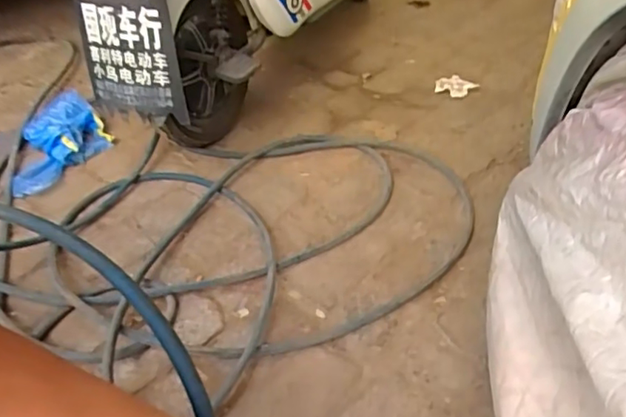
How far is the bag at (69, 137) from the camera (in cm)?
133.1
